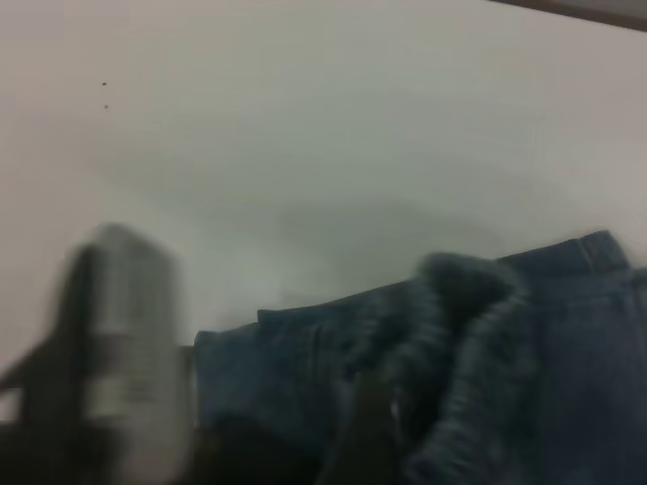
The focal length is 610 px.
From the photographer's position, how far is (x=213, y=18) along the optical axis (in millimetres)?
536

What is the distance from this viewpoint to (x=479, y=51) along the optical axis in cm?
42.2

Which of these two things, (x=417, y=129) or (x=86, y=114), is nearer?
(x=417, y=129)

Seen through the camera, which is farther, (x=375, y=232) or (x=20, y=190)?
(x=20, y=190)

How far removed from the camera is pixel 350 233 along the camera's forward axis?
0.41 meters

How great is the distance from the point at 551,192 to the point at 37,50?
523 millimetres

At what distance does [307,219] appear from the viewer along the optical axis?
43.4 centimetres

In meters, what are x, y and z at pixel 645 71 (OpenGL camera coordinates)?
(0.198, 0.107, -0.375)

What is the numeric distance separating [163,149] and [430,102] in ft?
0.74

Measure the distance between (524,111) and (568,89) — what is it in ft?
0.10

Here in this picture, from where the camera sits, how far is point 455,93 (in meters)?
0.42

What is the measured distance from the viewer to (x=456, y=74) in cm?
42.4

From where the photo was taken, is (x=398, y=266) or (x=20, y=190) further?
(x=20, y=190)

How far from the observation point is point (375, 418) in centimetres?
10.2

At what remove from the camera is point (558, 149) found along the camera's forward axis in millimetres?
383

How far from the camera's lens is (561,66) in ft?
1.30

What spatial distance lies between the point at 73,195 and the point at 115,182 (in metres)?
0.05

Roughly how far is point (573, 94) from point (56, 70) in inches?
18.79

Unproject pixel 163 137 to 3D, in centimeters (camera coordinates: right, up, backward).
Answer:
(-13.1, 9.3, -52.2)

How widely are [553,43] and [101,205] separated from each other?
1.227 ft

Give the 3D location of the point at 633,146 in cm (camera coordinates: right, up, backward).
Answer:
(18.6, 6.0, -36.7)
